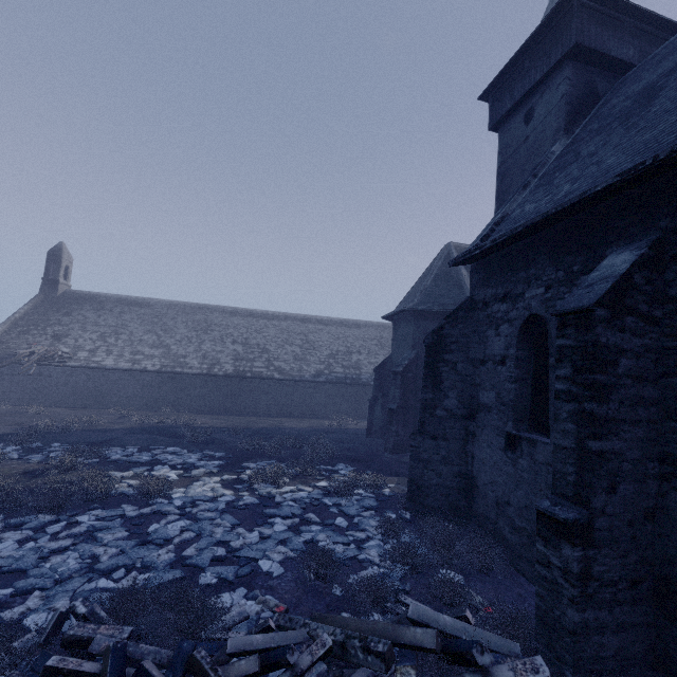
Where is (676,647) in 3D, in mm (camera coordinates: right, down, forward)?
(4380, 4010, 4387)

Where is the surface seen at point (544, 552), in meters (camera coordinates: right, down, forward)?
(2.87, 2.99, 4.72)

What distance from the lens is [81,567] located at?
609 centimetres

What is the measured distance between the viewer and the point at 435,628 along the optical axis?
4.69 metres

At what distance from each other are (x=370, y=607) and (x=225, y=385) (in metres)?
22.1

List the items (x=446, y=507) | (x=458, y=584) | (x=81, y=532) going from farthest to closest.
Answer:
(x=446, y=507), (x=81, y=532), (x=458, y=584)

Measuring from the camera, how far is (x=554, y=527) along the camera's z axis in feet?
15.1

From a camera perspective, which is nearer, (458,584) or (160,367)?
(458,584)

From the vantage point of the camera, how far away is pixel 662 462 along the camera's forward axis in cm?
471

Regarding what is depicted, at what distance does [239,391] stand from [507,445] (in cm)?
2151

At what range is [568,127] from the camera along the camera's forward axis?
33.2ft

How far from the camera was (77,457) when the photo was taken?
11.9 m

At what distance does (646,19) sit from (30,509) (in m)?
21.9

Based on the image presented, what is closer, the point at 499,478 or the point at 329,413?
the point at 499,478

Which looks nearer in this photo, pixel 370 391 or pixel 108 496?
pixel 108 496

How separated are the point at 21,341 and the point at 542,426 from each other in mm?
31877

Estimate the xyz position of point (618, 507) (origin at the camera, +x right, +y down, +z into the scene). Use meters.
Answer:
(3.71, 2.24, 4.49)

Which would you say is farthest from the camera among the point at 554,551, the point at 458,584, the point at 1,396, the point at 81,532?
the point at 1,396

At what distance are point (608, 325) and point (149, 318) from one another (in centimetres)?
3115

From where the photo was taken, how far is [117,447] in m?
13.8

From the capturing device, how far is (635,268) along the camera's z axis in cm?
486

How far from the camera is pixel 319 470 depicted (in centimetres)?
1309

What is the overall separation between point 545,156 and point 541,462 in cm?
906
